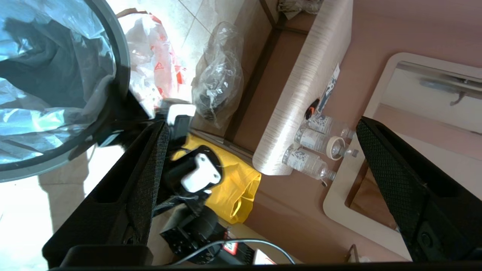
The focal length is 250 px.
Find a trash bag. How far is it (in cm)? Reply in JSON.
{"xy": [216, 89], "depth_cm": 83.8}
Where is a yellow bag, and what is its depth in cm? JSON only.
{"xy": [231, 198], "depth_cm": 85.5}
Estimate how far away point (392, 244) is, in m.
0.90
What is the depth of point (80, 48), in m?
0.33
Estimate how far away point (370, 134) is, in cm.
10.9
